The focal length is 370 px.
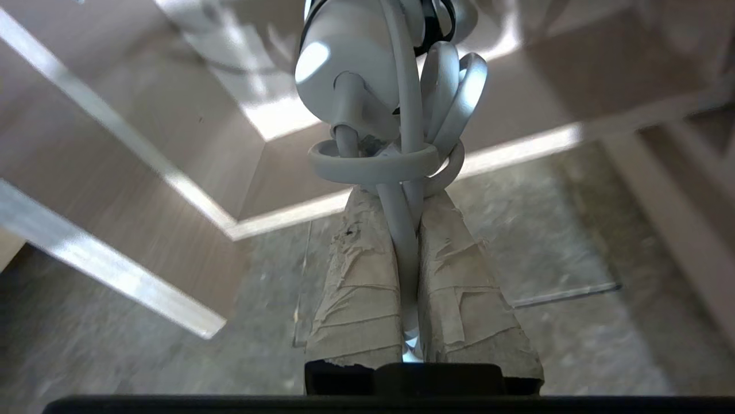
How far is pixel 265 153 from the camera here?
1.359 feet

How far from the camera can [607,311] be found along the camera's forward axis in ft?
0.93

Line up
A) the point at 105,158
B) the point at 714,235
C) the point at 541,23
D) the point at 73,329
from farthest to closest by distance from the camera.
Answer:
the point at 73,329 → the point at 541,23 → the point at 105,158 → the point at 714,235

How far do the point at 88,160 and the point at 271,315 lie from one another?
24.3 centimetres

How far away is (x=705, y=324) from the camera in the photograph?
0.25 m

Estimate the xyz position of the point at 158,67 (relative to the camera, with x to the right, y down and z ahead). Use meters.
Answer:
(-0.181, -0.120, 0.314)

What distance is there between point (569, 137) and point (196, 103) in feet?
1.05

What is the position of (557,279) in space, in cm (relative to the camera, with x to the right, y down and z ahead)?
(16.1, 6.2, 31.5)

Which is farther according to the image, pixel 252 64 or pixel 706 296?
pixel 252 64

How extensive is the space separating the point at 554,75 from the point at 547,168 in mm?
132

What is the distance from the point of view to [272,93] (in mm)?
387

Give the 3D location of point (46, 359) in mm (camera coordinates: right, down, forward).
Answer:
(-479, 226, 541)

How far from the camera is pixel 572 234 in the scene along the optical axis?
336 mm

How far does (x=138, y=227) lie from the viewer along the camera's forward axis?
10.71 inches

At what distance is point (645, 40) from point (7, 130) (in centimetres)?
43.0

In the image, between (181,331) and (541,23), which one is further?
(181,331)

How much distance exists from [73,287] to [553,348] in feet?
2.49

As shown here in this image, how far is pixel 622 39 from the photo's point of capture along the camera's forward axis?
0.933 ft

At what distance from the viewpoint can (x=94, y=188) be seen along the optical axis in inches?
9.86

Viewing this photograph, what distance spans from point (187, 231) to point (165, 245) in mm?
26

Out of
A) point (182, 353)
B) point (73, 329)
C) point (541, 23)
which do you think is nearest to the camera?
point (541, 23)

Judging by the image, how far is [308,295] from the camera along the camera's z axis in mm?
418
